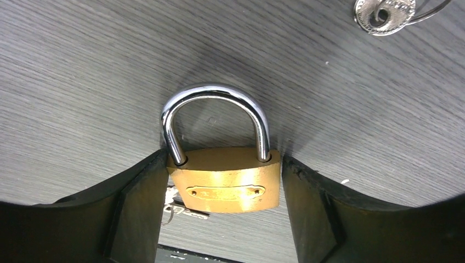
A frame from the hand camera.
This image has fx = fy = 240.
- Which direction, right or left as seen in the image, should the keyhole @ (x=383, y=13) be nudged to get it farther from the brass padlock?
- Right
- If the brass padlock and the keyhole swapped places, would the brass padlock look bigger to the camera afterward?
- Yes
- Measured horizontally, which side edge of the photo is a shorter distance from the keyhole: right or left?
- Right
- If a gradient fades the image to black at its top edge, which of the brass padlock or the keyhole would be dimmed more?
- The keyhole
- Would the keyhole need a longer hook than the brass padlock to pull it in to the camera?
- No
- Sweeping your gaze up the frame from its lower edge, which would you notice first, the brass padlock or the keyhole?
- The brass padlock
